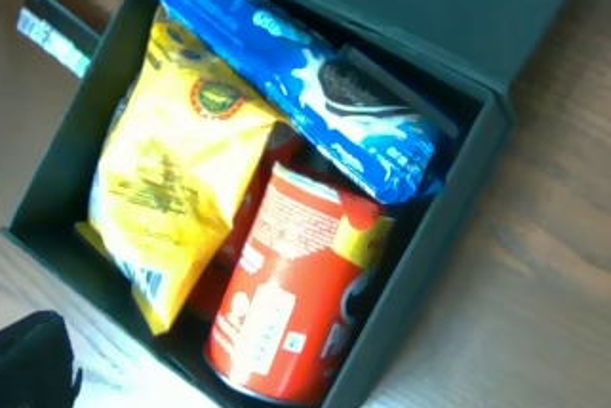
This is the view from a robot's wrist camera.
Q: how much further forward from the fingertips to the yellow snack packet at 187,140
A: Only counting the approach direction, the yellow snack packet at 187,140 is forward of the fingertip plane by 19.5 cm.
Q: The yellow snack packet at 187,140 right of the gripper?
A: No
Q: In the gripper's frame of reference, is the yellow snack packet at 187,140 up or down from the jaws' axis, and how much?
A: The gripper's vertical error to the yellow snack packet at 187,140, expressed in its own frame, is 5.6 cm down.
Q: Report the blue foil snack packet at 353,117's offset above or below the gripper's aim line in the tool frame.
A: For the arm to point straight at the blue foil snack packet at 353,117, its up/down shift in the tool frame is 3.5 cm down.
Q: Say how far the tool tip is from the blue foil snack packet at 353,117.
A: The gap from the gripper tips to the blue foil snack packet at 353,117 is around 17.9 cm.
